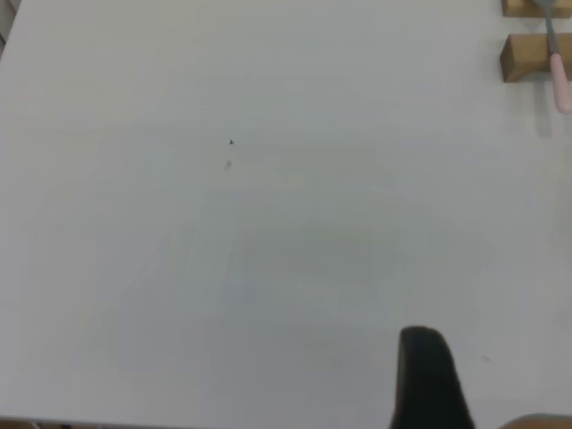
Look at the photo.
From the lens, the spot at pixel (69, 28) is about 24 inches away.
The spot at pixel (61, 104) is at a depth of 23 inches.
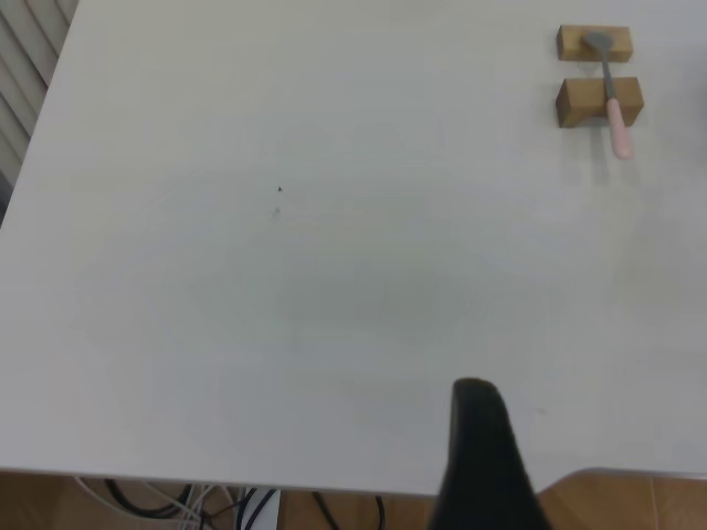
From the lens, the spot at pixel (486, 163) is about 22 inches away.
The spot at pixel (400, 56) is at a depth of 24 inches.
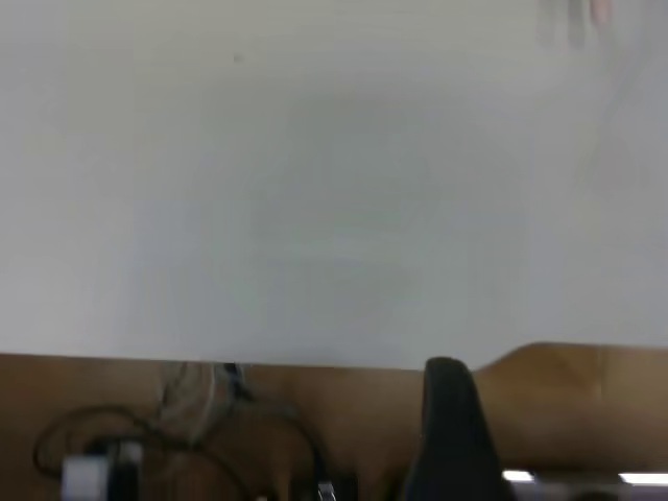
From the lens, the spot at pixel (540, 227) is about 18 inches away.
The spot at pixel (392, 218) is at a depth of 18 inches.
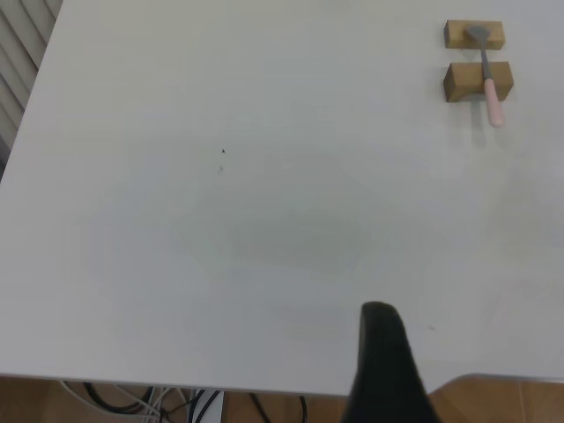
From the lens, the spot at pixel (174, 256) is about 20 inches away.
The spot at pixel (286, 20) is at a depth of 25 inches.
